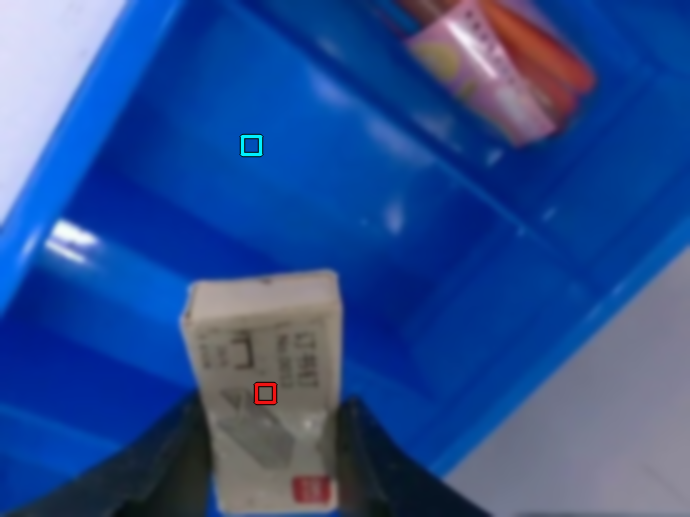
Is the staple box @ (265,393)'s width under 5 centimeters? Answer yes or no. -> Yes
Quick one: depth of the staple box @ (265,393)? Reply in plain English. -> The scene depth at the staple box @ (265,393) is 13.1 centimeters.
